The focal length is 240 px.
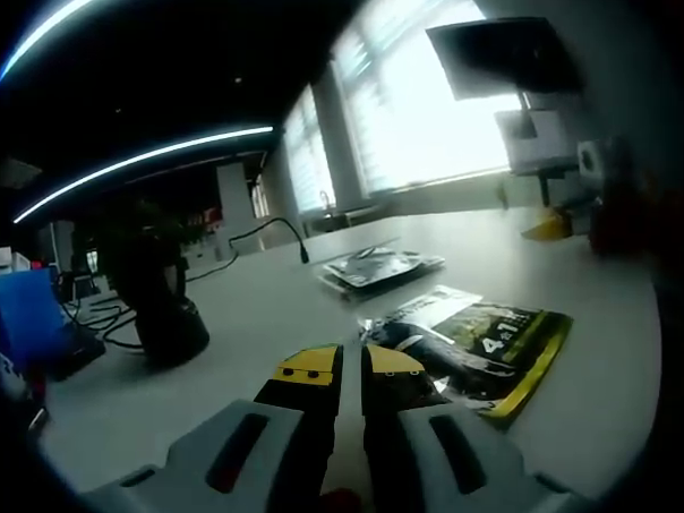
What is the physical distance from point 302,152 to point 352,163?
1.374 metres

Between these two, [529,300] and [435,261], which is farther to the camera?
[435,261]

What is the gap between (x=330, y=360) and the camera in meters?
0.095

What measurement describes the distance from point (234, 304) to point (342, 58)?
2.642 m

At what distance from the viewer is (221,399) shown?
15.2 centimetres

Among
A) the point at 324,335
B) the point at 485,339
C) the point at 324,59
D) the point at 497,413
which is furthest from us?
the point at 324,59

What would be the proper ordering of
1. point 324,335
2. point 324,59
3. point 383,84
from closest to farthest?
point 324,335 < point 383,84 < point 324,59

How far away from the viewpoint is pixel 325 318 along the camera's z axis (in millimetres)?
272

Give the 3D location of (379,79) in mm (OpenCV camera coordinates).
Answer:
(328, -1524, 1639)

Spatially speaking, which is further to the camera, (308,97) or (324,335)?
(308,97)

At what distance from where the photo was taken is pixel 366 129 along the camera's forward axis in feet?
6.702

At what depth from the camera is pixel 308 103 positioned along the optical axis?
109.44 inches

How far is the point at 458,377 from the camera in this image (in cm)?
11.8

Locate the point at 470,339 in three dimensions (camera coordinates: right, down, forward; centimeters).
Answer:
(9.3, 6.1, 14.9)

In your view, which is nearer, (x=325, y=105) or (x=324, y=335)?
(x=324, y=335)

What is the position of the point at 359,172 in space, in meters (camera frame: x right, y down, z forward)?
(0.179, -0.855, 2.336)

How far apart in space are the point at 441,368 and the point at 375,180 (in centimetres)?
222.3

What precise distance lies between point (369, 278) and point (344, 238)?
0.519 m

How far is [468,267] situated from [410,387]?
0.895ft

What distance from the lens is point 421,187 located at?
1.722m

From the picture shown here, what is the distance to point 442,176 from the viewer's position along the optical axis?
1522 millimetres

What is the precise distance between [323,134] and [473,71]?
2363mm

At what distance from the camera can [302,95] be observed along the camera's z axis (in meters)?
2.834
